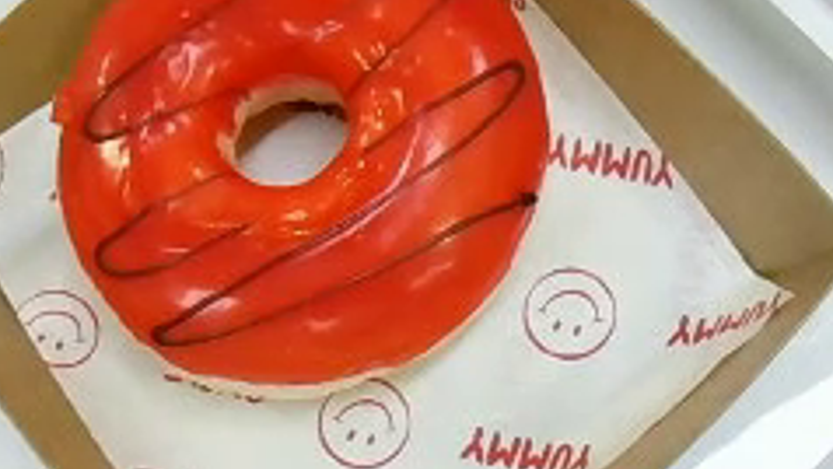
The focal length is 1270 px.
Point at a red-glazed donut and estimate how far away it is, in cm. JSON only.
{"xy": [327, 278], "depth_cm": 21.5}
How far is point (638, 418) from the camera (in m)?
0.228
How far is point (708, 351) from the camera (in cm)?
22.7
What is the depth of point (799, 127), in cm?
22.7
